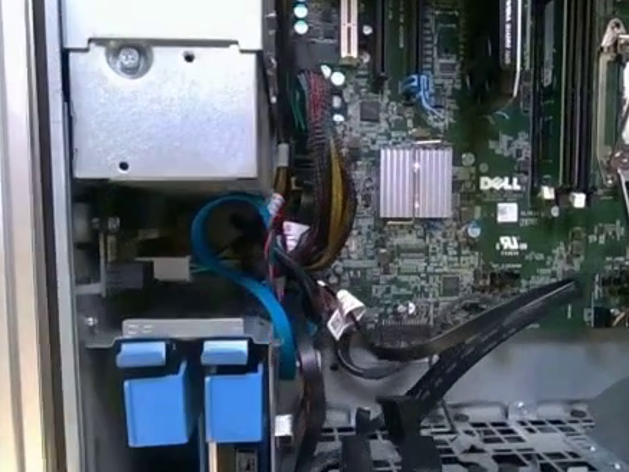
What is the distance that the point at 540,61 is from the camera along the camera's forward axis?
338mm

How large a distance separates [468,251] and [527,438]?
0.391 ft

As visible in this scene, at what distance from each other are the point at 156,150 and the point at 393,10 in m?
0.20

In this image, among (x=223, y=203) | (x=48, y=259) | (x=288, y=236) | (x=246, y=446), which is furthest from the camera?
(x=288, y=236)

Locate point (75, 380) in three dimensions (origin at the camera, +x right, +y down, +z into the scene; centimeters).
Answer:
(-8.2, 5.0, 19.5)

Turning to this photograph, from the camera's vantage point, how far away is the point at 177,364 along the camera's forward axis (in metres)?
0.22

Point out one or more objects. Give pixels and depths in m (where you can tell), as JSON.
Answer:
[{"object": "perforated grey cage wall", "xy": [569, 439], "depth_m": 0.325}, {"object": "black flat wire", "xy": [497, 334]}]

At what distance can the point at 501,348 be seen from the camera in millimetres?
365

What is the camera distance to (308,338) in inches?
9.79

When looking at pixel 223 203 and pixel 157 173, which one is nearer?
pixel 157 173

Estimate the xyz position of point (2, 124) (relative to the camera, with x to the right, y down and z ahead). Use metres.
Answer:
(-0.190, -0.067, 0.358)

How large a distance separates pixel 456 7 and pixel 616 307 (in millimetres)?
212

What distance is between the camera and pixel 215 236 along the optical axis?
285 millimetres

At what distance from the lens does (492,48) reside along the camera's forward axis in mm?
284

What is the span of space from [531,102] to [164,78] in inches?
9.36

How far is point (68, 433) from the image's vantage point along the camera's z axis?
7.67 inches

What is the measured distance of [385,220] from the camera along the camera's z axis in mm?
346

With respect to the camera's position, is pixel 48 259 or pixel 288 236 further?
pixel 288 236
